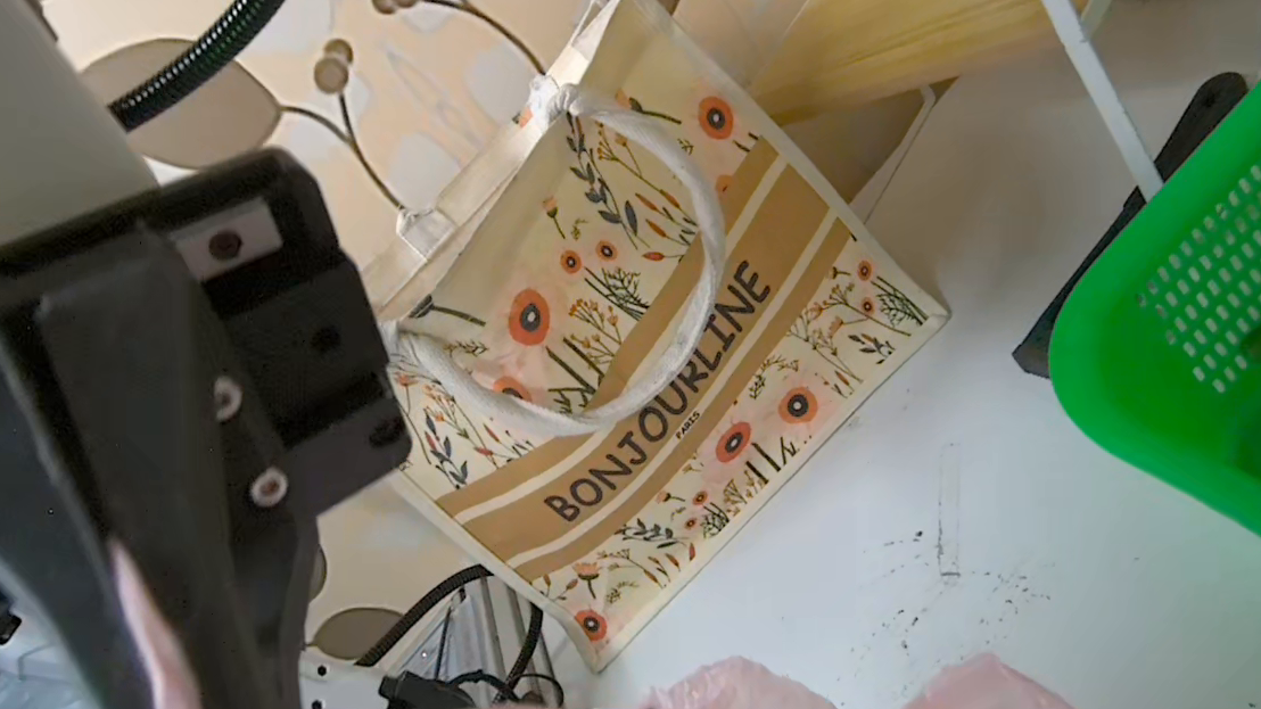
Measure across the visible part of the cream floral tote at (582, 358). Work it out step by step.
Actual span ≈ 33.9 cm
Opposite edges: (429, 516), (792, 144)
Apparent span = sqrt((792 - 429)^2 + (516 - 144)^2) = 520 px
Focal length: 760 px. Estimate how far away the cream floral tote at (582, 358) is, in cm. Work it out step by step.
Depth = focal length * actual span / apparent span = 760 * 33.9 / 520 = 49.5 cm
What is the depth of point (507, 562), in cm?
54.6
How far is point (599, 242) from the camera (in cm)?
46.6
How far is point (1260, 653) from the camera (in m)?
0.306
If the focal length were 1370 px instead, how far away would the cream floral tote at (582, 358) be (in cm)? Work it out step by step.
Depth = focal length * actual span / apparent span = 1370 * 33.9 / 520 = 89.3 cm
